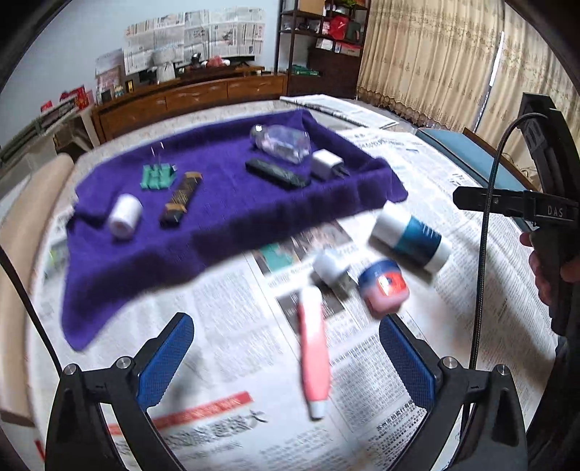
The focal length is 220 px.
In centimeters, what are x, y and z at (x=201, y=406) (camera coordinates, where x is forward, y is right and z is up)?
(10.7, -5.3, -9.6)

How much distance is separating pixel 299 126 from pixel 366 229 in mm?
210

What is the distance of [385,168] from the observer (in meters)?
0.220

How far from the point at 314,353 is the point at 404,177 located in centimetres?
28.6

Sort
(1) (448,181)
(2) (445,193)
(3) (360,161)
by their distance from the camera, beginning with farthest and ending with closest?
(1) (448,181)
(2) (445,193)
(3) (360,161)

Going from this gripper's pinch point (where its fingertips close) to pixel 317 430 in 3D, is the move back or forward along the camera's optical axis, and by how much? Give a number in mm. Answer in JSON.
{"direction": "back", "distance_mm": 27}

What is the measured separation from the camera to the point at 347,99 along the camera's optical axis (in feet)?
7.476

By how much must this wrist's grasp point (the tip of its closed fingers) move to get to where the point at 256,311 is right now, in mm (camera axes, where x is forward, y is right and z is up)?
(21, -21, -7)

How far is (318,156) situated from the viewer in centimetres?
23.6

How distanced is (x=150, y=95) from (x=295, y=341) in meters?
2.120

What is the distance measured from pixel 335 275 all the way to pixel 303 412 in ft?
0.313

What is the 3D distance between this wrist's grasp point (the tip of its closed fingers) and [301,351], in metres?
0.033

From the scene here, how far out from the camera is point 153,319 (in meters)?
0.139

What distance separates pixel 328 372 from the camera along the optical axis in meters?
0.121

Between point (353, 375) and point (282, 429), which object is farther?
point (353, 375)

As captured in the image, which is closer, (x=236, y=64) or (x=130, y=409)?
(x=130, y=409)

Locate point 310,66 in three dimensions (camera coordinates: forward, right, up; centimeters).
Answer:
(196.8, 29.1, 222.4)

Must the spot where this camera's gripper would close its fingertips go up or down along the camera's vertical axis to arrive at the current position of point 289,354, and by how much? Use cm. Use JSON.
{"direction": "down", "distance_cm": 3.2}

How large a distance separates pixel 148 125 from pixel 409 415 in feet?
7.295

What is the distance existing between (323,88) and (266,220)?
2699 millimetres

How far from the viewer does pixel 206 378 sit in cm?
11.9

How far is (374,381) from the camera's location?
124 millimetres

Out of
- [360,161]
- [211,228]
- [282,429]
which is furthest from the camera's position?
[360,161]

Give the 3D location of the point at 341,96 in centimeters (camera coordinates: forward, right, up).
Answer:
(222.5, 68.9, 195.0)

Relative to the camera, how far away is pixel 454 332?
5.70 inches

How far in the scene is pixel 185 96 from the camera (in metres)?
1.433
